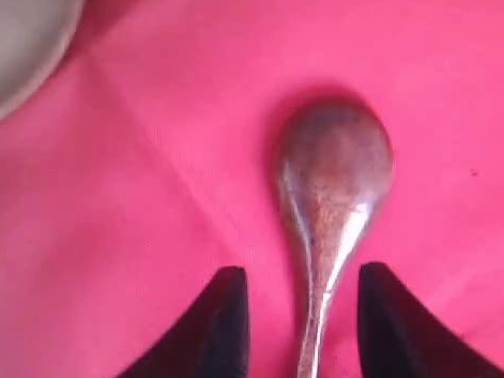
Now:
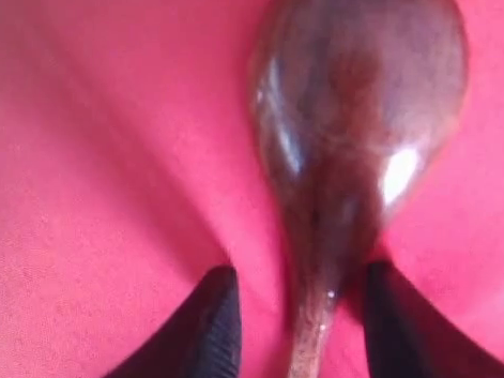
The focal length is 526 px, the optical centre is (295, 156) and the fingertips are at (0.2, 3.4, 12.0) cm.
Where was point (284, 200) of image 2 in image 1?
[294, 234]
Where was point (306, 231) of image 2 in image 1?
[307, 250]
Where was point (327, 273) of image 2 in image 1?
[322, 279]
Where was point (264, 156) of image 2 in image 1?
[282, 206]
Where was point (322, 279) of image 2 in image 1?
[318, 283]
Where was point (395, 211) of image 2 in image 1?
[359, 238]
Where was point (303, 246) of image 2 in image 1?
[306, 260]
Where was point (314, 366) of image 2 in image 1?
[315, 358]
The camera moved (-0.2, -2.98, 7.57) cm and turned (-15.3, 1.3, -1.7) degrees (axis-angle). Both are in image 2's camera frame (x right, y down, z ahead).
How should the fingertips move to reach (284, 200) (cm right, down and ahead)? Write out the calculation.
Same point in image 1: (294, 234)
Lens distortion: small
Without the rotation = (294, 234) rotated by (15.3, -1.3, 1.7) degrees = (282, 92)
Parallax in y = 92 - 200 = -108 px
Pixels from centre = 92 - 156 = -64 px
Depth = (focal length * move down - pixels from centre * move ahead) / parallax = (526 * (-2.98) - (-64) * 7.57) / (-108) = (-1567.48 - (-484.48)) / (-108) = -1083 / (-108) = 10.0 cm
Right of the camera = (x - centre x) * depth / focal length = (284 - 295) * 10.0 / 526 = -0.2 cm
Down from the camera = (y - centre y) * depth / focal length = (200 - 156) * 10.0 / 526 = 0.8 cm
Offset = (right, down, depth) - fingertips = (-0.2, 0.8, 10.0) - (0.2, 3.4, 12.0) = (-0.4, -2.6, -2.0) cm
If I closed now, would that point be between the fingertips? no
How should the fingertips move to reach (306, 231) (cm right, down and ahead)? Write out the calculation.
Same point in image 1: (307, 250)
Lens distortion: small
Without the rotation = (307, 250) rotated by (15.3, -1.3, 1.7) degrees = (294, 109)
Parallax in y = 109 - 231 = -122 px
Pixels from centre = 109 - 156 = -47 px
Depth = (focal length * move down - pixels from centre * move ahead) / parallax = (526 * (-2.98) - (-47) * 7.57) / (-122) = (-1567.48 - (-355.79)) / (-122) = -1211.69 / (-122) = 9.9 cm
Right of the camera = (x - centre x) * depth / focal length = (306 - 295) * 9.9 / 526 = 0.2 cm
Down from the camera = (y - centre y) * depth / focal length = (231 - 156) * 9.9 / 526 = 1.4 cm
Offset = (right, down, depth) - fingertips = (0.2, 1.4, 9.9) - (0.2, 3.4, 12.0) = (0.0, -2.0, -2.1) cm
If I closed now, would that point be between the fingertips? no
